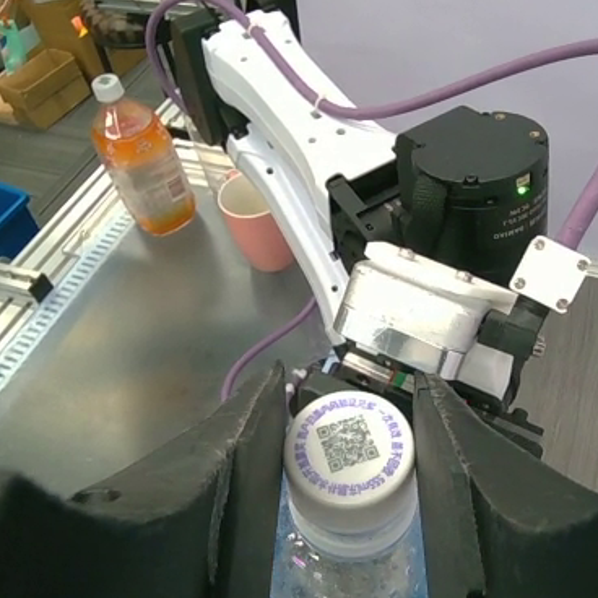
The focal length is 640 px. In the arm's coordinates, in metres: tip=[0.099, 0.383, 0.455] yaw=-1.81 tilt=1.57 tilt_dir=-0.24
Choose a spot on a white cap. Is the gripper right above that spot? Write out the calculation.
White cap: pixel (350, 449)
Going straight down, the gripper lands at: (351, 384)
Error right in the picture ≈ 0.000 m
Error up in the picture ≈ -0.018 m
Picture right, in the arm's axes = (cos(yaw), sin(yaw)) = (cos(-1.81), sin(-1.81)) = (-0.237, -0.972)
Picture up, in the arm's axes = (-sin(yaw), cos(yaw)) = (0.972, -0.237)
Move = error right * picture right + error up * picture up = 0.000 * (-0.237, -0.972) + (-0.018) * (0.972, -0.237) = (-0.017, 0.004) m
New position = tip + move = (0.099, 0.383) + (-0.017, 0.004) = (0.082, 0.387) m
Distance to move = sqrt((-0.017)^2 + 0.004^2) = 0.017 m
Lined up (within 0.02 m)? 0.017 < 0.02, so yes
